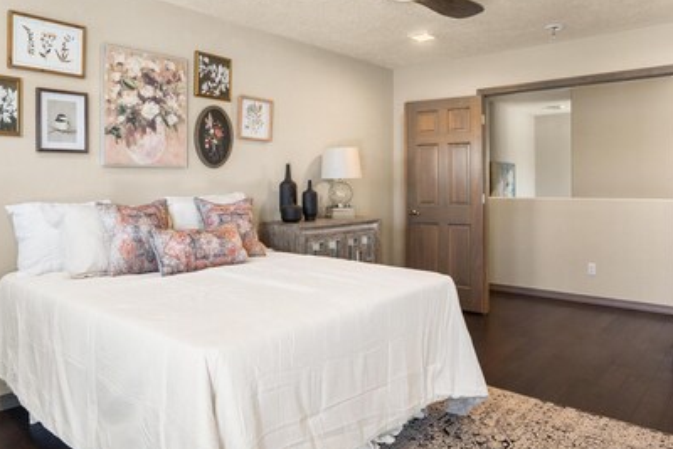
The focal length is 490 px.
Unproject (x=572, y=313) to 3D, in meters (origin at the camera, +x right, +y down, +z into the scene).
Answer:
(2.27, 0.84, 4.87)

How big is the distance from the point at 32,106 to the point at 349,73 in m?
3.04

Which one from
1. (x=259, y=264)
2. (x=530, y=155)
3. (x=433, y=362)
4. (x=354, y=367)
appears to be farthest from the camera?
(x=530, y=155)

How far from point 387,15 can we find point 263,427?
317 centimetres

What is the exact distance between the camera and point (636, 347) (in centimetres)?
391

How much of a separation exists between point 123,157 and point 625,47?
4.12m

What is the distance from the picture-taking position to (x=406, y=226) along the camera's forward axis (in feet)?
17.8

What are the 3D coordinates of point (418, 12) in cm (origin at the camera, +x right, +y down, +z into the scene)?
(62, -163, 366)

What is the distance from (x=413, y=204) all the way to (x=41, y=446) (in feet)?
12.7

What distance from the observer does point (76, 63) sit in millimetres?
2956

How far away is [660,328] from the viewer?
440cm

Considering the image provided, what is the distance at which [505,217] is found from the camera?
581 cm

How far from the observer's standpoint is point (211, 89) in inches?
146

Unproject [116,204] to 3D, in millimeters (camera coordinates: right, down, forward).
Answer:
(-1396, -136, 3101)

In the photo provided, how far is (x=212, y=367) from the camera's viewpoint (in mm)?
1522

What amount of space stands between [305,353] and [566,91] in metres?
6.07

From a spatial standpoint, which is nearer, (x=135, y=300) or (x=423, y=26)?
(x=135, y=300)

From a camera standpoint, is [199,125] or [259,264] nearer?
[259,264]

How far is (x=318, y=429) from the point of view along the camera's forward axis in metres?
1.87

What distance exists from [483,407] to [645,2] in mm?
3036

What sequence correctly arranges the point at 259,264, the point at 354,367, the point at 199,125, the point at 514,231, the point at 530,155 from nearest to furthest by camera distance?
the point at 354,367
the point at 259,264
the point at 199,125
the point at 514,231
the point at 530,155

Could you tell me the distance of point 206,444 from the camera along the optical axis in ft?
4.85
